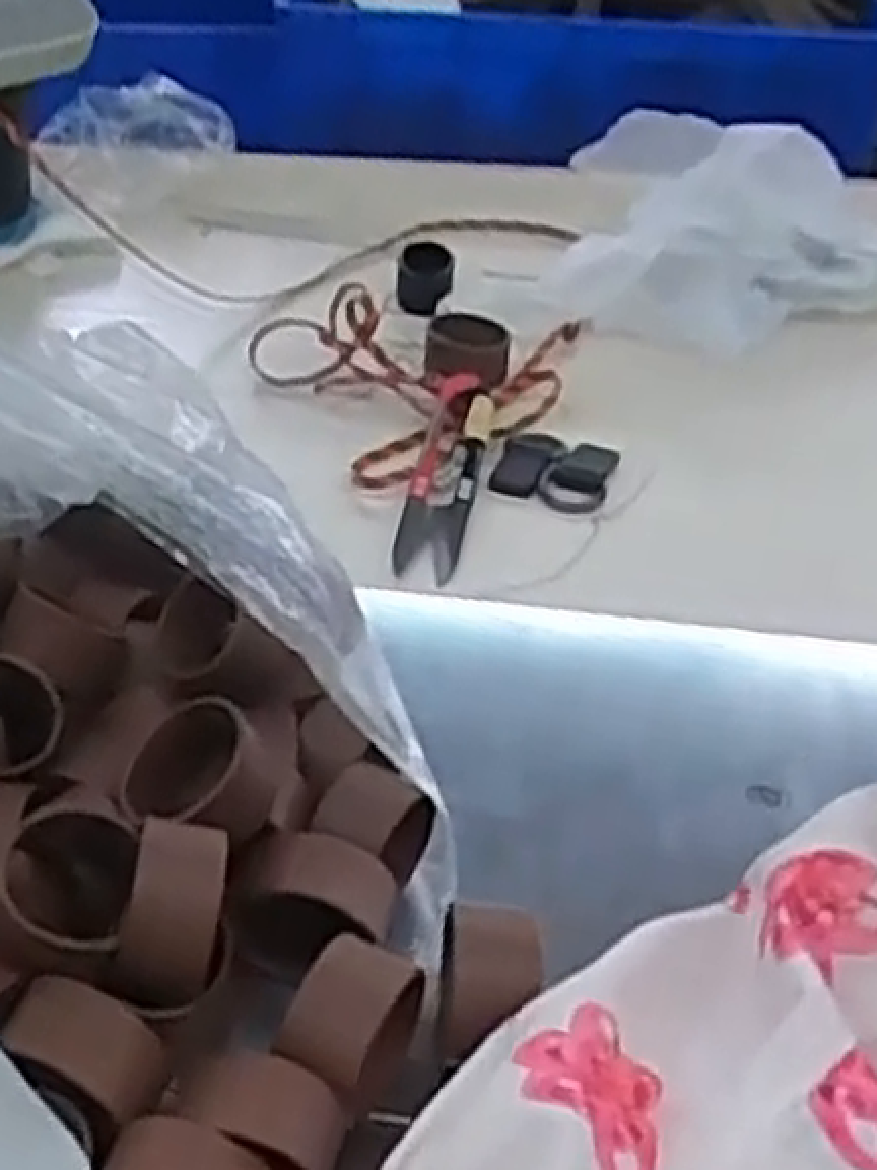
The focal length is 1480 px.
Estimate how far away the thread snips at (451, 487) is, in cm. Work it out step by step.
Edges: (455, 375), (402, 578)
True size ≈ 7.2 cm
Size in pixels = √((455 − 402)² + (578 − 375)²) = 210 px
Distance from the camera = focal length × true size / size in pixels = 1480 × 7.2 / 210 = 50.7 cm
